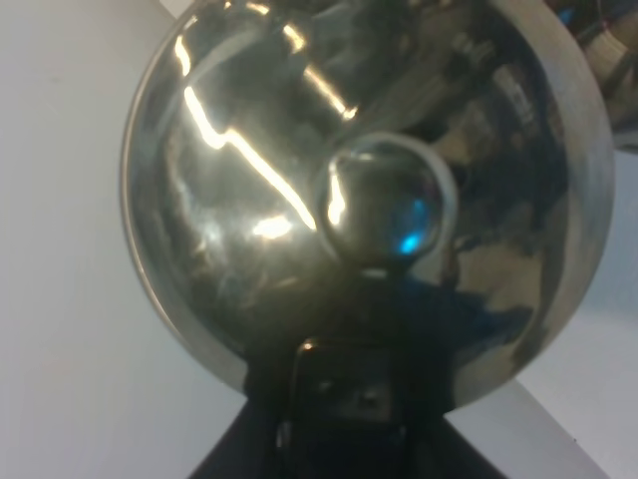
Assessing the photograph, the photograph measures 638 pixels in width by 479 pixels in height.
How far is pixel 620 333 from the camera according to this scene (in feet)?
1.04

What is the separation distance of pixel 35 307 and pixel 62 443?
8.0 cm

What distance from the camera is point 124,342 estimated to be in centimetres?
36.8

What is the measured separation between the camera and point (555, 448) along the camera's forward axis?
36.8cm

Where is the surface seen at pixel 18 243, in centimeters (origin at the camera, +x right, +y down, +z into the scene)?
(-17.8, 0.5, 36.4)

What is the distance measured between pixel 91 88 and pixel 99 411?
19.7 centimetres

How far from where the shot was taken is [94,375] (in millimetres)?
363

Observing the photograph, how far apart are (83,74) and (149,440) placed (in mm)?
228

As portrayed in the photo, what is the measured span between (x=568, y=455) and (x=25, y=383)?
0.32m

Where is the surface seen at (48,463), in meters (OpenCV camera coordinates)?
(-0.155, 0.130, 0.351)

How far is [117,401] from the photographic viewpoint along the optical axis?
0.36 metres

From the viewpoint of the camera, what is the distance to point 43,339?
360 mm

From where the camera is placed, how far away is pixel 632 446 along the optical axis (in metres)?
0.35

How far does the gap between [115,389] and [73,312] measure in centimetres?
5.2

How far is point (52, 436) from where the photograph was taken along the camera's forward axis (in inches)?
13.93

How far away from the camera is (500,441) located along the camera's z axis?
361 millimetres

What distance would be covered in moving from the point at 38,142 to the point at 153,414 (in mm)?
179

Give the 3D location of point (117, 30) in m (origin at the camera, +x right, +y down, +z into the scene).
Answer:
(-0.128, -0.131, 0.389)
